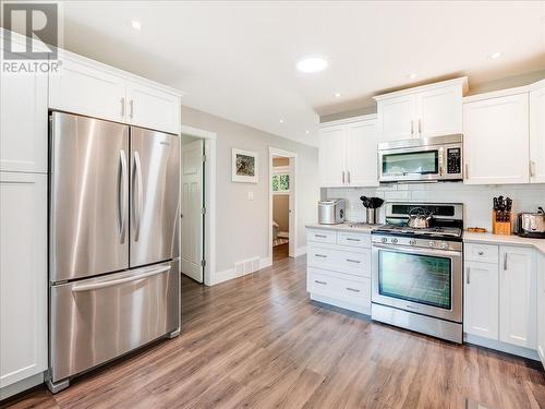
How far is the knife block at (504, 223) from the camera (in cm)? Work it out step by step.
Opposite edges: (504, 211), (504, 235)
Actual size ~ 23.3 cm
Apparent size = 235 - 211 = 24 px
Focal length ~ 260 px
Depth = focal length * actual size / apparent size = 260 * 23.3 / 24 = 252.4 cm
